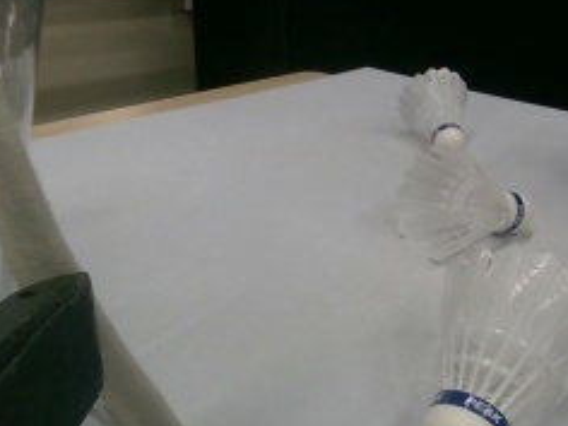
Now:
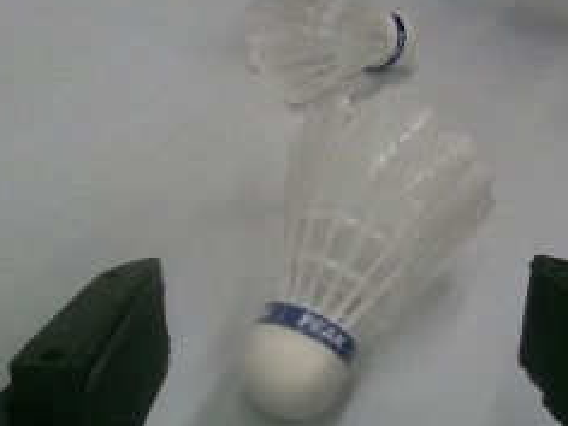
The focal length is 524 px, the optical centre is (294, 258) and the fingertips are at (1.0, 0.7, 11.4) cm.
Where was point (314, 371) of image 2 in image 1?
out of view
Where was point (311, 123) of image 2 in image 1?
[458, 270]
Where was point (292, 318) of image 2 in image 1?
[459, 400]
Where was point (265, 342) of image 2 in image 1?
[439, 418]
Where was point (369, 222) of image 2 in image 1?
[512, 332]
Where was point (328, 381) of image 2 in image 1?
out of view
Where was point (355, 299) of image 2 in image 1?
[506, 388]
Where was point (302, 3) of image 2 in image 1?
[438, 188]
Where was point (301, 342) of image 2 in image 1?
[467, 416]
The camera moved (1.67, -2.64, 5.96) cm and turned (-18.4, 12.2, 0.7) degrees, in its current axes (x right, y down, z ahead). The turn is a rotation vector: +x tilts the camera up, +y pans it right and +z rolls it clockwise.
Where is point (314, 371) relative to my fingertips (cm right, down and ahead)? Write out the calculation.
Same point in image 1: out of view, so can't triangulate
Depth by eye ≈ 12.3 cm
Right of the camera = (x - centre x) * depth / focal length = (314 - 294) * 12.3 / 524 = 0.5 cm
Down from the camera = (y - centre y) * depth / focal length = (371 - 258) * 12.3 / 524 = 2.7 cm
Offset = (right, down, depth) - fingertips = (0.5, 2.7, 12.3) - (1.0, 0.7, 11.4) = (-0.5, 2.0, 0.9) cm
Would the fingertips close on that exact spot? no
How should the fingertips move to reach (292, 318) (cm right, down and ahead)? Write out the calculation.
Same point in image 1: (459, 400)
Lens distortion: small
With the camera's turn undone = (459, 400) rotated by (18.4, -12.2, -0.7) degrees = (339, 224)
Parallax in y = 224 - 318 = -94 px
Pixels from centre = 224 - 258 = -34 px
Depth = (focal length * move down - pixels from centre * move ahead) / parallax = (524 * (-2.64) - (-34) * 5.96) / (-94) = (-1383.36 - (-202.64)) / (-94) = -1180.72 / (-94) = 12.6 cm
Right of the camera = (x - centre x) * depth / focal length = (292 - 294) * 12.6 / 524 = 0.0 cm
Down from the camera = (y - centre y) * depth / focal length = (318 - 258) * 12.6 / 524 = 1.4 cm
Offset = (right, down, depth) - fingertips = (0.0, 1.4, 12.6) - (1.0, 0.7, 11.4) = (-1.0, 0.7, 1.2) cm
Would the fingertips close on that exact spot? maybe
